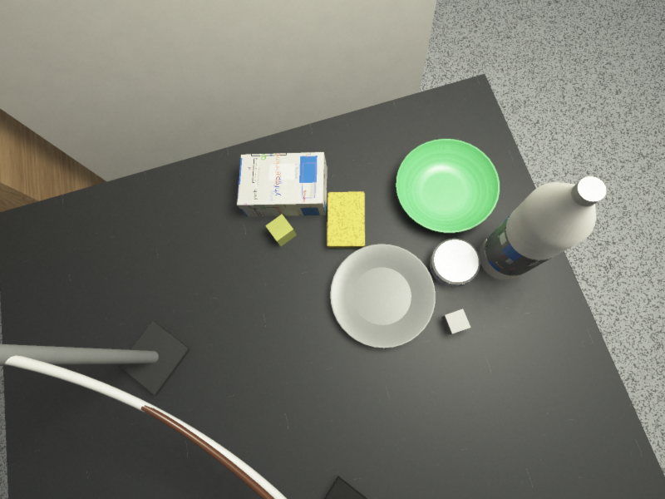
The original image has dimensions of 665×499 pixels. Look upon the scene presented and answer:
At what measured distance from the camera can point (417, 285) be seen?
2.447 feet

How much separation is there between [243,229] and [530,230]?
0.519m

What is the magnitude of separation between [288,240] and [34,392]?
21.66 inches

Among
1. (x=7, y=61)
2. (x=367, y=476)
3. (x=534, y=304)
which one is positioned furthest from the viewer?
(x=7, y=61)

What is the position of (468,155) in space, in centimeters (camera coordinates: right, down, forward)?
(26.2, -18.0, 78.8)

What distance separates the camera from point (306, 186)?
756 millimetres

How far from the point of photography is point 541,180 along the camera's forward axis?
5.303 ft

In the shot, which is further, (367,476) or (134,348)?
(134,348)

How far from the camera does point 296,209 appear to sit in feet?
2.544

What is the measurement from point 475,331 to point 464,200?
0.815 ft

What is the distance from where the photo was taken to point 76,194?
0.866 metres

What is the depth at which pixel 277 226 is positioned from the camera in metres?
0.769

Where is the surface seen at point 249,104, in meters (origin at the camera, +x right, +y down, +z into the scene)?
(-0.244, -0.428, 1.207)

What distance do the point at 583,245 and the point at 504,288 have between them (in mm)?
1019

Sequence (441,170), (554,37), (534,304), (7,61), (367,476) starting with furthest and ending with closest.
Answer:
(554,37), (7,61), (441,170), (534,304), (367,476)

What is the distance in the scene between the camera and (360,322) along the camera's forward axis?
739 millimetres

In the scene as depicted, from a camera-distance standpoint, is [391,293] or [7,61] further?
[7,61]

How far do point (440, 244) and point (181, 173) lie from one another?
546 mm

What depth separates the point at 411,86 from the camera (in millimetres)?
1335

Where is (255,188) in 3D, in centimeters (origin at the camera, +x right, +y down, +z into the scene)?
(-14.4, -11.4, 76.4)

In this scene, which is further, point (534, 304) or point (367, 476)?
point (534, 304)

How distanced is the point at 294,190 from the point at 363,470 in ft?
1.633

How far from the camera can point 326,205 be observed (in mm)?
808
